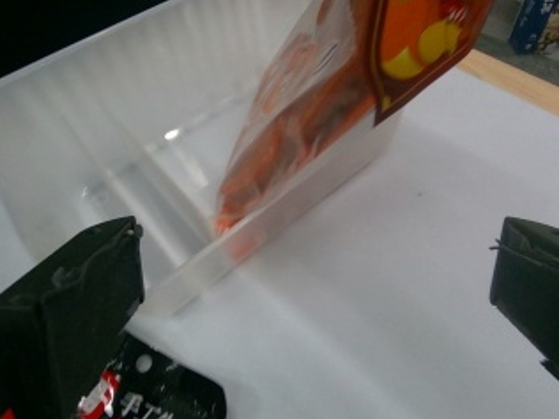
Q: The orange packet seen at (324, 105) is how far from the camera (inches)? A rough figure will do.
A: 7 inches
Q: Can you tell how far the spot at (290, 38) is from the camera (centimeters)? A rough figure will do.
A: 29 centimeters
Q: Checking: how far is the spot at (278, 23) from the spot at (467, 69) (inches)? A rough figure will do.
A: 7 inches
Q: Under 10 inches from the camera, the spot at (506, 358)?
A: yes
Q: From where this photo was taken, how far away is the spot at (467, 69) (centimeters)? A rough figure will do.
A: 36 centimeters
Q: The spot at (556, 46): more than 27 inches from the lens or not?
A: yes
